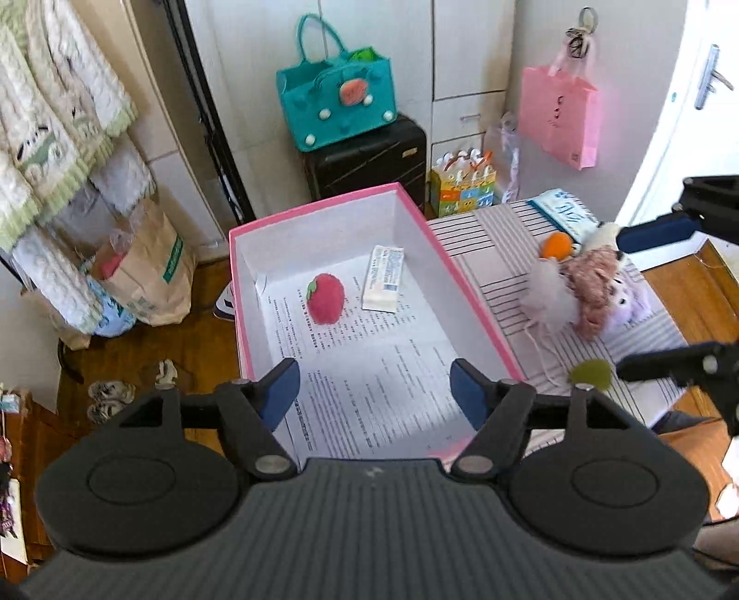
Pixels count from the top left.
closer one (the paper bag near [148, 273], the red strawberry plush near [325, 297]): the red strawberry plush
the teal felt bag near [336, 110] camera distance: 31 in
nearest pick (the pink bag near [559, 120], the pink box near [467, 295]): the pink box
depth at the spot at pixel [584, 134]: 30 in
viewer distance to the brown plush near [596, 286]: 14 in
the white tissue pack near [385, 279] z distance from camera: 16 in
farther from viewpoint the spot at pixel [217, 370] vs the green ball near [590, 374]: the spot at pixel [217, 370]
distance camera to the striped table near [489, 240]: 19 in
